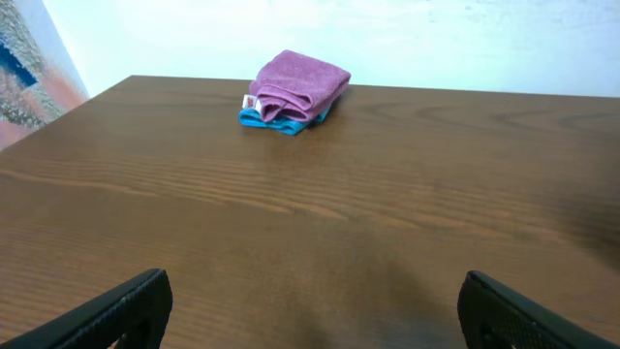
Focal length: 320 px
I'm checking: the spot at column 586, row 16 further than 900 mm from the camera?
no

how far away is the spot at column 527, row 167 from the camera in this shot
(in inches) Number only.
15.2

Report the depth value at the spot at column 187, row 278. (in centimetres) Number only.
27.9

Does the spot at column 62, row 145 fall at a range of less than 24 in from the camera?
yes

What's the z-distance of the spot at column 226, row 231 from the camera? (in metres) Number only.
0.323

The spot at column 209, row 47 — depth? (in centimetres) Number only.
64.7

